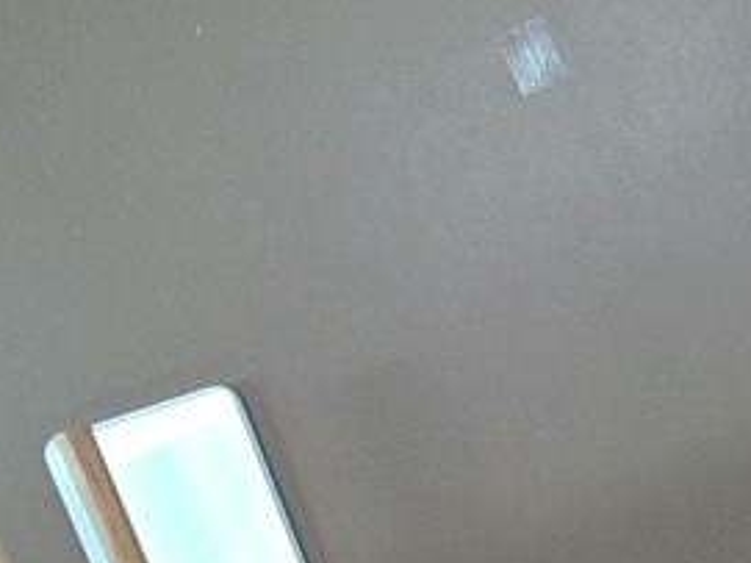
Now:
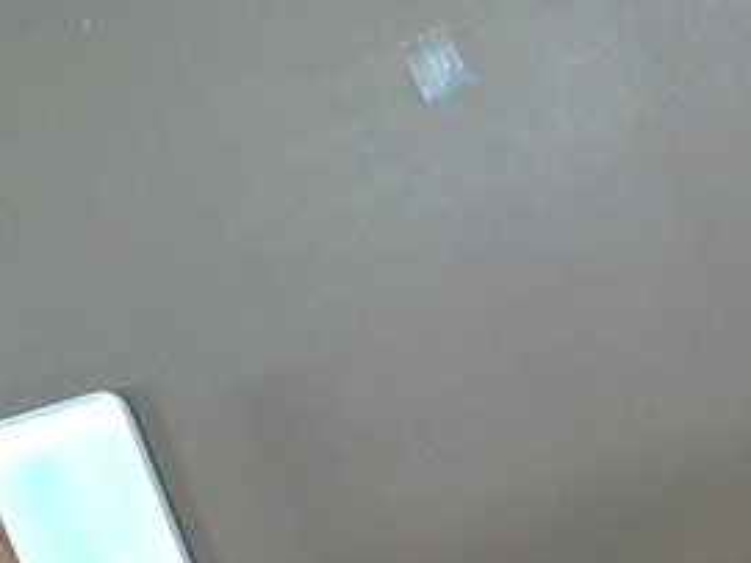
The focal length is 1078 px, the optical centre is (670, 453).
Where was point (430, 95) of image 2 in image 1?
[527, 88]
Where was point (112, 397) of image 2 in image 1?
[226, 392]
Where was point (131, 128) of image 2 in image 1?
[241, 131]
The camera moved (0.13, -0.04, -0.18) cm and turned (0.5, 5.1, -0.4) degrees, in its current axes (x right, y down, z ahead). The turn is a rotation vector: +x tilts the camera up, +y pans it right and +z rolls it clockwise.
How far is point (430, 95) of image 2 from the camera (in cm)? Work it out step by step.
In image 1: (527, 88)
Lens distortion: small
With the camera's turn undone = (527, 88) rotated by (-0.5, -5.1, 0.4) degrees = (431, 91)
Shift in y = 91 - 95 = -4 px, too small to triangulate
Estimated depth ≈ 50.5 cm
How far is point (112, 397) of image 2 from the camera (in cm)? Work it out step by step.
In image 1: (226, 392)
Lens distortion: small
With the camera's turn undone = (226, 392) rotated by (-0.5, -5.1, 0.4) degrees = (110, 395)
Shift in x = 110 - 112 = -2 px, too small to triangulate
Estimated depth ≈ 51.8 cm
